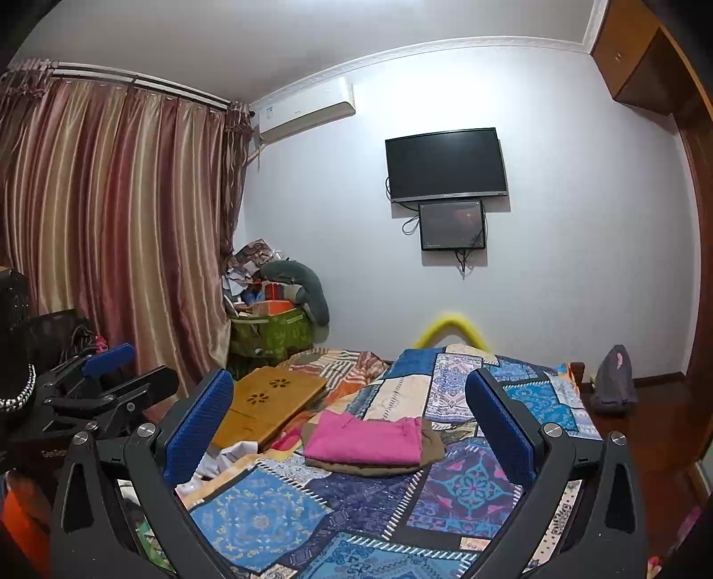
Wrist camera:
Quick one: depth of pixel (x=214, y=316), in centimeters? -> Around 178.0 centimeters.
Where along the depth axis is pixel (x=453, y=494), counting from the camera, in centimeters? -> Its depth is about 37.0 centimeters.
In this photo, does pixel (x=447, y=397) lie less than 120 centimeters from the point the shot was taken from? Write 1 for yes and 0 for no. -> 1
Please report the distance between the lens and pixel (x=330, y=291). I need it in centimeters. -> Roughly 201.0 centimeters.
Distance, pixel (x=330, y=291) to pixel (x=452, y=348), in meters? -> Approximately 1.175 meters.
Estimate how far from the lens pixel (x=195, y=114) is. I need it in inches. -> It's 65.1 inches away.
